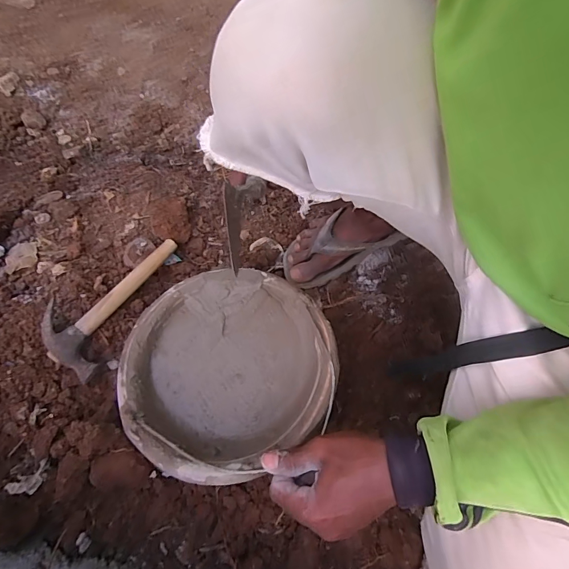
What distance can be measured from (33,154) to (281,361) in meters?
0.86

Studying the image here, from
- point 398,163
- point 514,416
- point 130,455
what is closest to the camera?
point 398,163

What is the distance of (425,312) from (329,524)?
44.2 cm

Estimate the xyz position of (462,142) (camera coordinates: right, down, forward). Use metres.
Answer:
(0.114, -0.091, 0.239)

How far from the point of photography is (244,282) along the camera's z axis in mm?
503

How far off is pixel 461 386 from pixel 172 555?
488 millimetres

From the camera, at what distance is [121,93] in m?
1.01

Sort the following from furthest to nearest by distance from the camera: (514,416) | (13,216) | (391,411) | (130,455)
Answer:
(13,216) → (391,411) → (130,455) → (514,416)

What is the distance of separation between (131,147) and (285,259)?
53.2 centimetres

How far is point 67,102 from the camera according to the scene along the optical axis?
101.0 centimetres

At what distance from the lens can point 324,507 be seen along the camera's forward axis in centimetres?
31.4

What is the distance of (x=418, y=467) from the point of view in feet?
1.02

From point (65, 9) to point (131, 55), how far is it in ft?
1.00

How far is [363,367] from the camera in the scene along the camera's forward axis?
60.5cm

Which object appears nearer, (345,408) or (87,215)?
(345,408)

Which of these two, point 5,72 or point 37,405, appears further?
point 5,72

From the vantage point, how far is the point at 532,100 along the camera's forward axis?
7.16 inches

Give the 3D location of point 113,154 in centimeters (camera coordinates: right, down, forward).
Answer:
(-40.9, -31.2, 89.2)

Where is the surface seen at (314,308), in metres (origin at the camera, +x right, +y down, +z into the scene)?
(0.038, 0.030, 0.474)

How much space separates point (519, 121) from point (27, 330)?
656 millimetres

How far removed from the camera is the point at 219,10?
3.676 ft

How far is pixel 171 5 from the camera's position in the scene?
3.681 feet

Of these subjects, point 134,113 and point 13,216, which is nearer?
point 13,216
